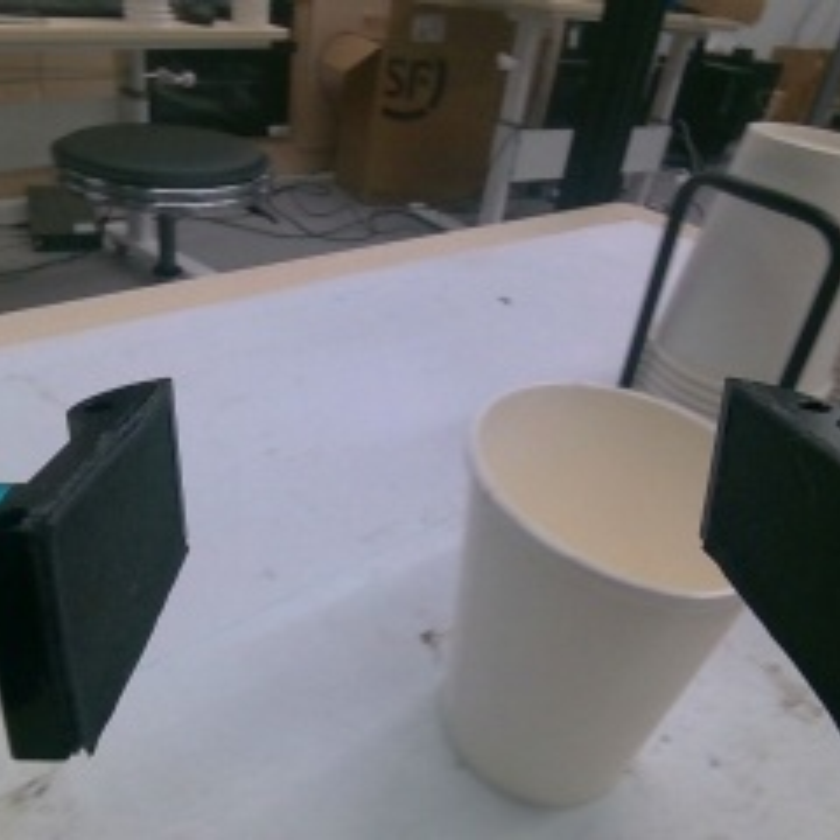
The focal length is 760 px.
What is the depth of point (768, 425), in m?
0.093
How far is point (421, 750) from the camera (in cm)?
20.8
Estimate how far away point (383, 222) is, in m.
2.525
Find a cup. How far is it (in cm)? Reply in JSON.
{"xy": [589, 596], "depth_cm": 14.6}
